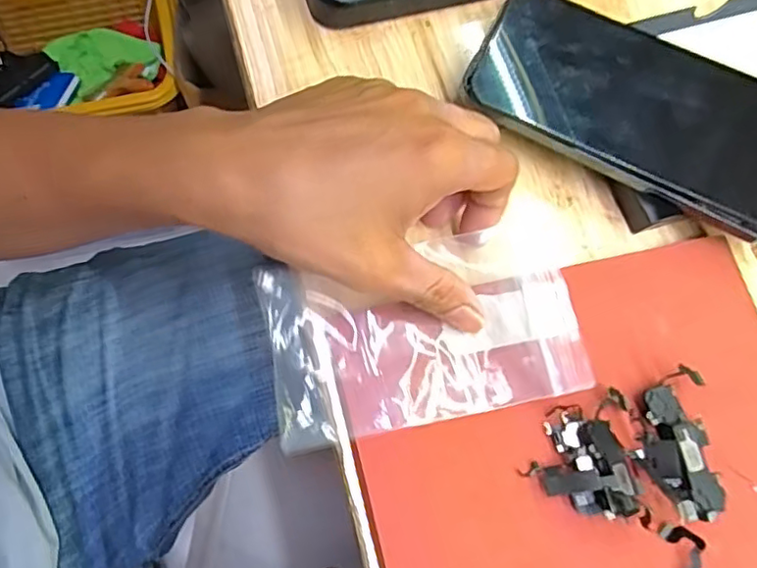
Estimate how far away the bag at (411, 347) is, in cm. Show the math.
Endpoints: (273, 361), (574, 310)
Physical size ≈ 13.5 cm
Apparent size = √((574 − 273)² + (361 − 310)²) = 305 px
Focal length ≈ 600 px
Depth = focal length × physical size ÷ apparent size = 600 × 13.5 ÷ 305 = 26.6 cm
